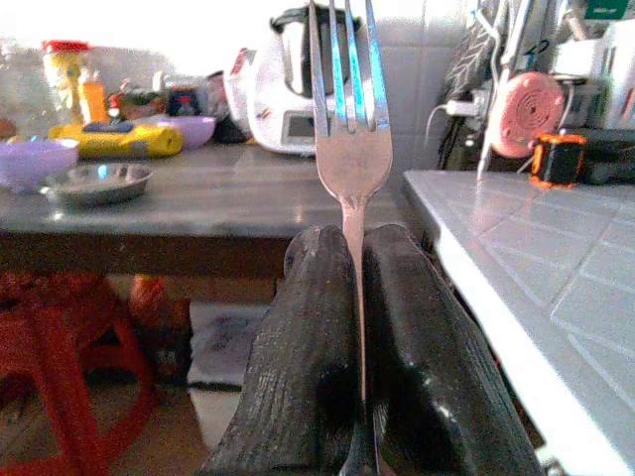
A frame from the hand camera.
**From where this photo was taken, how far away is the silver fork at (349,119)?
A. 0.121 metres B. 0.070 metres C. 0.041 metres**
A

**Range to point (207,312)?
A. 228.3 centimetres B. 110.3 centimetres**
B

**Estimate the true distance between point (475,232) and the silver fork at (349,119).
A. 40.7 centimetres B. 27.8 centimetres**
A

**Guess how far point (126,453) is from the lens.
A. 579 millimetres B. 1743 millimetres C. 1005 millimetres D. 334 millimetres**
C

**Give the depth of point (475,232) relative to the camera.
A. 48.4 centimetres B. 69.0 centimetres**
A

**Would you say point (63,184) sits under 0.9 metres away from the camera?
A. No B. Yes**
B

